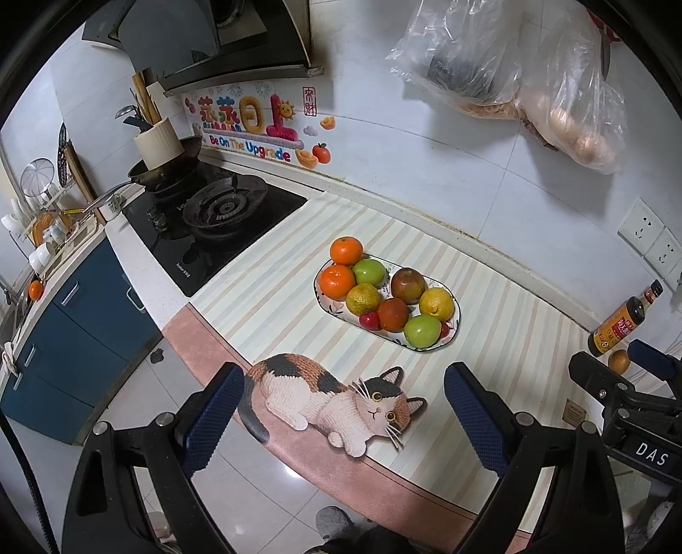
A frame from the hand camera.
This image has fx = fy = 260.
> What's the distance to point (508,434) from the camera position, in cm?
6cm.
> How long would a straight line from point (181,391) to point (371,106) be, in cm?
143cm.
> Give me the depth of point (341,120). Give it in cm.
52cm.
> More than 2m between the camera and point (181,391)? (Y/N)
N.
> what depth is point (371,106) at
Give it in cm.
45cm.
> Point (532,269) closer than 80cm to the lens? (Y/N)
Y.
